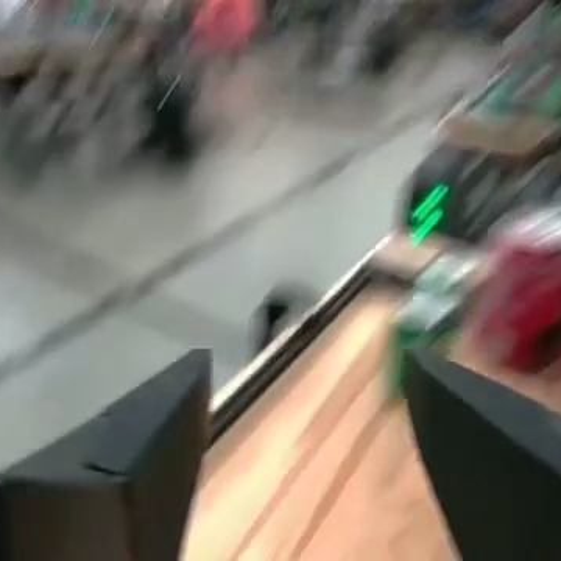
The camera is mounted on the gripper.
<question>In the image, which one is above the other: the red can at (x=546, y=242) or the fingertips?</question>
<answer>the red can at (x=546, y=242)</answer>
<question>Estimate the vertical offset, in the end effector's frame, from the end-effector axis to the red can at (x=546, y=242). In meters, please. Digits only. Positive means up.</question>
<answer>-0.033</answer>
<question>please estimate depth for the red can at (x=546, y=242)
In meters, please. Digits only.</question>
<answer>0.339</answer>
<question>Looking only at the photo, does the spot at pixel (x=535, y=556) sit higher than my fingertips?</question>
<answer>no</answer>
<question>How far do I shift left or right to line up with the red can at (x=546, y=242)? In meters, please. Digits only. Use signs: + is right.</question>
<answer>0.178</answer>
